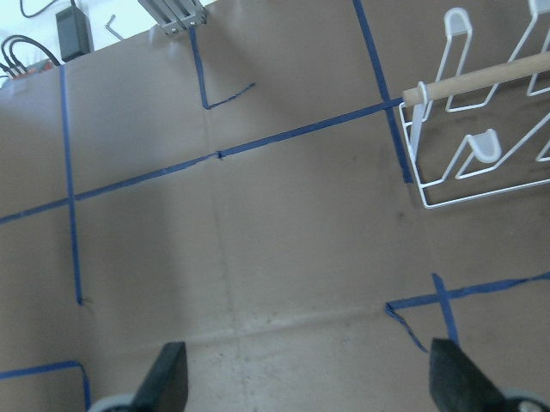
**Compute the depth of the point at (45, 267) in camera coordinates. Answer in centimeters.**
Approx. 66.0 cm

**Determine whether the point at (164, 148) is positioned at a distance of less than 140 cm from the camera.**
Yes

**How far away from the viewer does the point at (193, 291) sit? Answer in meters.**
Approx. 0.553 m

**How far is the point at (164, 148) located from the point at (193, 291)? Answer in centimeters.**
Approx. 22.7 cm

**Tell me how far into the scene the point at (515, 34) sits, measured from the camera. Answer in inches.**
Approx. 18.6 in

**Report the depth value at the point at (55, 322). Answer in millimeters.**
Approx. 629 mm

